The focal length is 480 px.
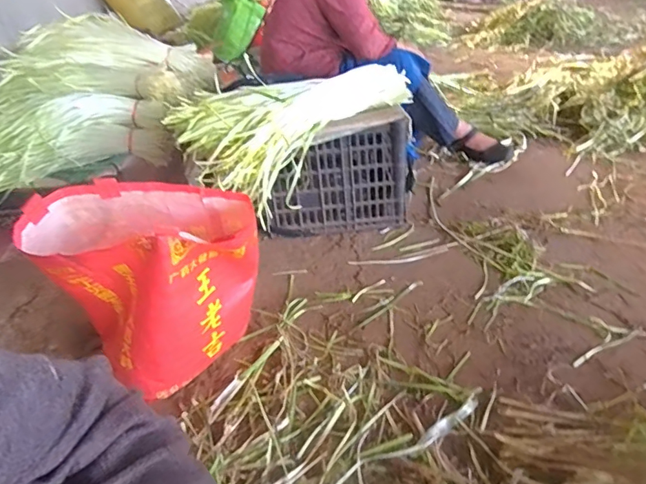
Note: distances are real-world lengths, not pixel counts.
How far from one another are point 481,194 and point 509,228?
202 millimetres

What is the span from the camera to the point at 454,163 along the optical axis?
157.0cm

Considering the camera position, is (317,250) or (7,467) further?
(317,250)

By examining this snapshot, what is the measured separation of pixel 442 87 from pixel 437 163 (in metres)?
0.558

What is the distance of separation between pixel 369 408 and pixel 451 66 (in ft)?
7.491

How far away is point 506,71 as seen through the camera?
2.589 meters

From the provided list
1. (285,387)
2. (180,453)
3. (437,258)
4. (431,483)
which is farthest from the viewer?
(437,258)

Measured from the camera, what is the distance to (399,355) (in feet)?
2.931

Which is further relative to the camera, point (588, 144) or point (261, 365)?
point (588, 144)

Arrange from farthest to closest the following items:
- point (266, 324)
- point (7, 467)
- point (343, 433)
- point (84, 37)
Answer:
1. point (84, 37)
2. point (266, 324)
3. point (343, 433)
4. point (7, 467)

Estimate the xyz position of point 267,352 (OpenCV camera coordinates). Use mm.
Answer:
(-106, 213, 922)

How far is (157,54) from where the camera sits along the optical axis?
1550 millimetres

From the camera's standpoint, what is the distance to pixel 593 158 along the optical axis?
1524 mm

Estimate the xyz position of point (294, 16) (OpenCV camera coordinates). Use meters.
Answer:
(-0.082, -0.663, 1.398)

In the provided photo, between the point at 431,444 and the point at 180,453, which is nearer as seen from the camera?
the point at 180,453

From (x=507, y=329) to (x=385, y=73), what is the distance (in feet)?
2.267

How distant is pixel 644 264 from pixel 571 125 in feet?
2.732

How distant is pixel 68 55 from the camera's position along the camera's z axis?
1475 mm

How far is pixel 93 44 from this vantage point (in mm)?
1533

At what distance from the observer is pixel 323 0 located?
132.1 centimetres

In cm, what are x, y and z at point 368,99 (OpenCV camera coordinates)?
(11.3, -35.4, 117.4)

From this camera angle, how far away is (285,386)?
2.787 ft

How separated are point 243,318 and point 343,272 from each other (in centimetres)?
27.9
